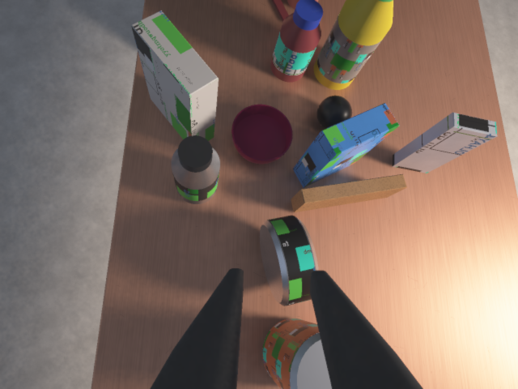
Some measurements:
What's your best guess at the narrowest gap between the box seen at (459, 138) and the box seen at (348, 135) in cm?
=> roughly 5.2 cm
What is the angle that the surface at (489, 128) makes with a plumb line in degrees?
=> roughly 90°
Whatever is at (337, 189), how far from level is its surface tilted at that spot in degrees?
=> roughly 0°
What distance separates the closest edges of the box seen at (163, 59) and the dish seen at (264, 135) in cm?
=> roughly 2.0 cm
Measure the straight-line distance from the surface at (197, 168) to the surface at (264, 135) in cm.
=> roughly 14.1 cm
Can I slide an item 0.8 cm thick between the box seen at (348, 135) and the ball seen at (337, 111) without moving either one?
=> yes
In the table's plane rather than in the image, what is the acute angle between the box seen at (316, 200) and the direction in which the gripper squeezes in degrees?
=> roughly 12°
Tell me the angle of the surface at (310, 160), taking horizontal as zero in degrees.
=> roughly 90°
